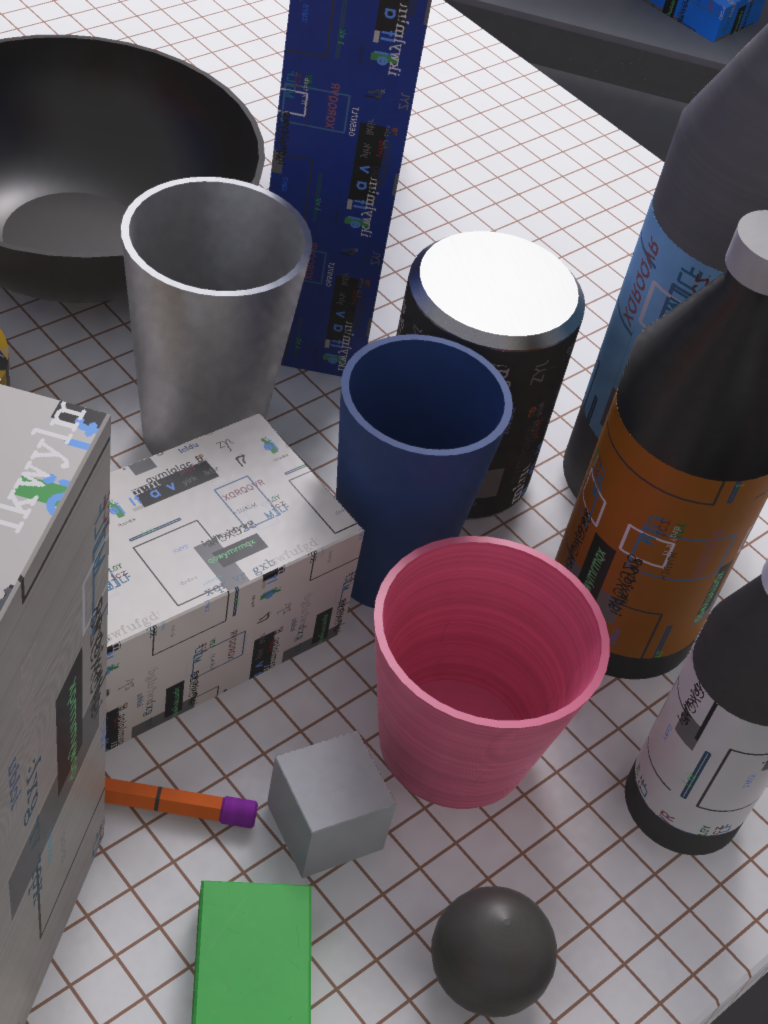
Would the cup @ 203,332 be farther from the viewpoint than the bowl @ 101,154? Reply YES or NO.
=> NO
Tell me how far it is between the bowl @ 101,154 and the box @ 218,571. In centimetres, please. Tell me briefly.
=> Best guess: 33.5 cm.
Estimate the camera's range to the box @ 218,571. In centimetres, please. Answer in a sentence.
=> It's 53.5 cm away.
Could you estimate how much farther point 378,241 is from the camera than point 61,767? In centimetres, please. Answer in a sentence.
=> I'd say 22.0 cm.
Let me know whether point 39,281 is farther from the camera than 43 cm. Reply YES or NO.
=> YES
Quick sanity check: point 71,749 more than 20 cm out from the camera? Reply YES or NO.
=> YES
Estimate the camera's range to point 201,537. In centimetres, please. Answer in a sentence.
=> I'd say 54.5 cm.
